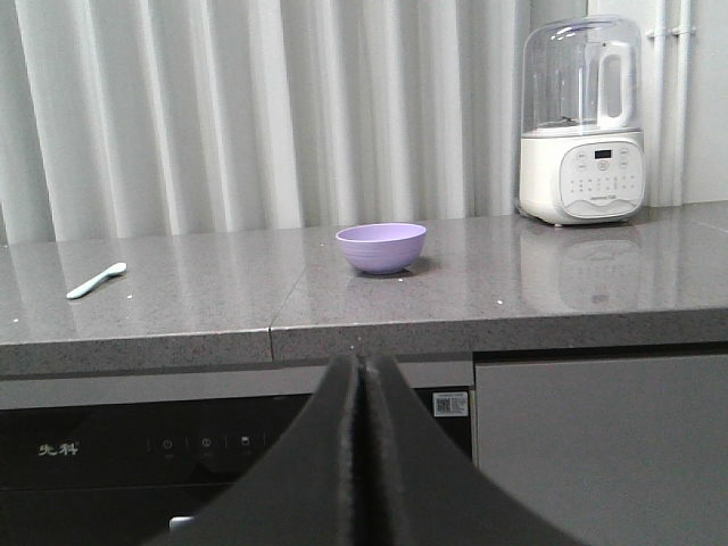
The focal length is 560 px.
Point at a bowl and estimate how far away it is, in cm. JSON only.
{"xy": [380, 249], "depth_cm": 77.1}
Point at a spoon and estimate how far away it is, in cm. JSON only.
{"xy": [117, 270], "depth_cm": 92.6}
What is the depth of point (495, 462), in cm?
67.5
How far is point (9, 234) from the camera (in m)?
1.296
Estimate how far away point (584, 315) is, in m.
0.610
